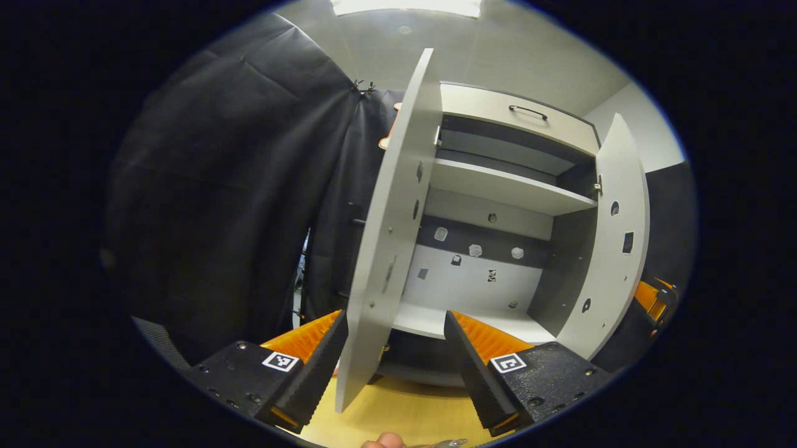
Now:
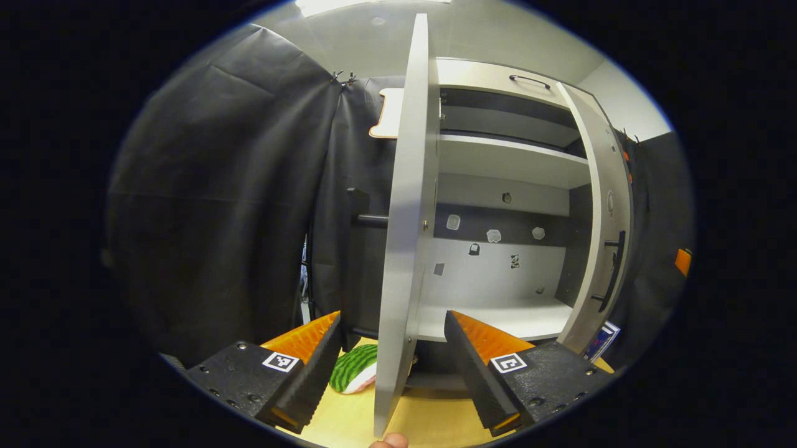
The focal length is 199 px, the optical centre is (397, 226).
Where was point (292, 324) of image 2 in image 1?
[283, 307]
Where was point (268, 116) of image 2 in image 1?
[291, 119]
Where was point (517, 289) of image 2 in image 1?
[491, 300]
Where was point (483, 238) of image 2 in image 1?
[465, 251]
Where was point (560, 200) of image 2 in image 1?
[543, 225]
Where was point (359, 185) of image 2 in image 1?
[362, 190]
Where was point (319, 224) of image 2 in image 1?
[321, 221]
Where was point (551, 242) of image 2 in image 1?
[529, 263]
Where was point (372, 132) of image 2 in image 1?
[381, 143]
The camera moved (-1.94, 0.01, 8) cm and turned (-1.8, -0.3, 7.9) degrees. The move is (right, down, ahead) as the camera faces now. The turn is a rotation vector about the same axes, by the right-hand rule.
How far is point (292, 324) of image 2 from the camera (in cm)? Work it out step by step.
Same point in image 1: (283, 307)
Lens distortion: too large to triangulate
Depth by eye ~ 52.7 cm
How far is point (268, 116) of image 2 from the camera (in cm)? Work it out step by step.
Same point in image 1: (291, 119)
Lens distortion: too large to triangulate
Depth by eye ~ 38.8 cm
